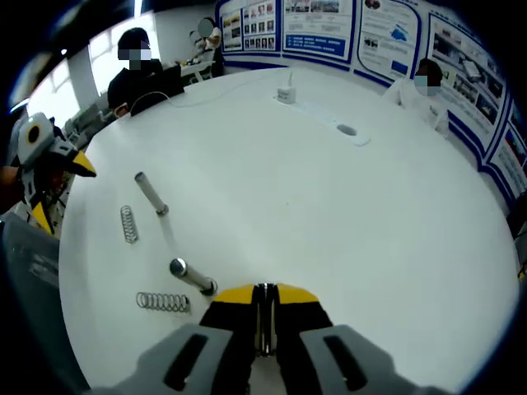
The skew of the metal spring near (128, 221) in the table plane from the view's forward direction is 34 degrees.
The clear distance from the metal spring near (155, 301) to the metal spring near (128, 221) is 6 cm.
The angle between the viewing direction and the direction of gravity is 39 degrees.
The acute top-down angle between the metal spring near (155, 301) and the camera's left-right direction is 9 degrees.
